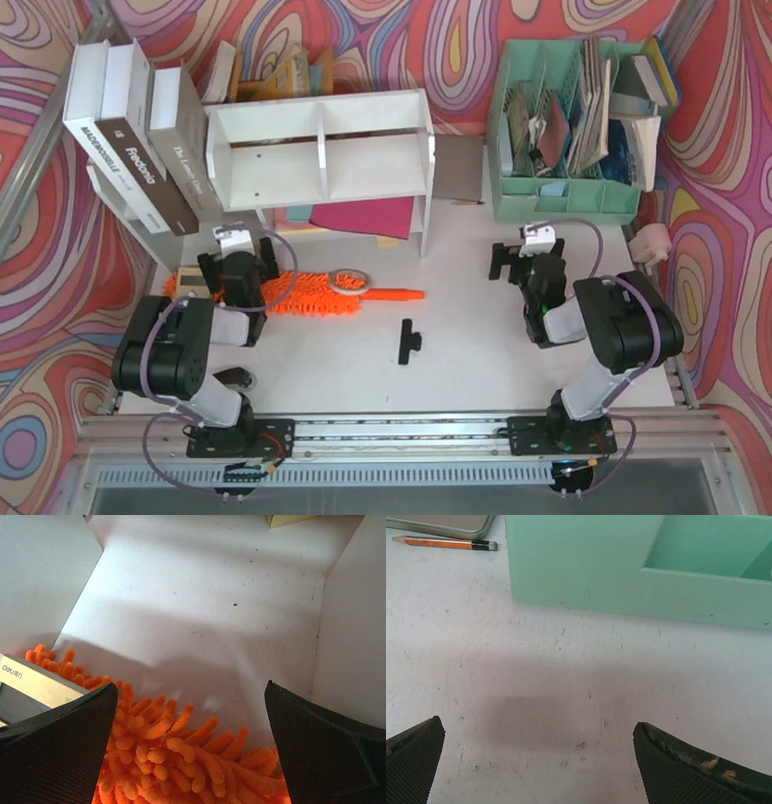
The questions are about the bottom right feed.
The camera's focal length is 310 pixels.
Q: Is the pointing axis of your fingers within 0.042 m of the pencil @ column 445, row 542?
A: nope
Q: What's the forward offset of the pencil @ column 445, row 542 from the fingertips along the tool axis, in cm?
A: Approximately 16.6 cm.
